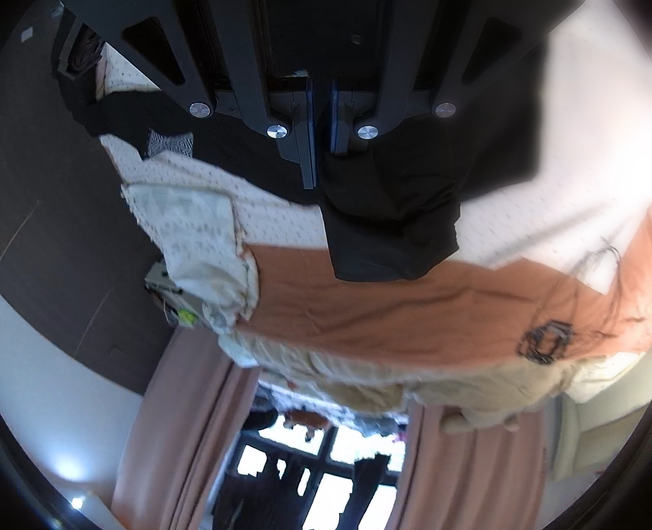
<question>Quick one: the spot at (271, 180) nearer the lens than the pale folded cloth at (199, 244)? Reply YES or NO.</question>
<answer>YES</answer>
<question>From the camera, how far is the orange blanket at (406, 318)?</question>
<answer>52.5 cm</answer>
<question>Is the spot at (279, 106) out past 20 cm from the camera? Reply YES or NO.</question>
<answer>NO</answer>
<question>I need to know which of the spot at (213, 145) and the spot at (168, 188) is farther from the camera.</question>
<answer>The spot at (168, 188)</answer>
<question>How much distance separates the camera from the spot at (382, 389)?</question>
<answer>75.5 cm</answer>
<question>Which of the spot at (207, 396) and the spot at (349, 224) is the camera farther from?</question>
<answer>The spot at (207, 396)</answer>
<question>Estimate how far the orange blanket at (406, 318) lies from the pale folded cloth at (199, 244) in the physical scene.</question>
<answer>55.8 cm</answer>
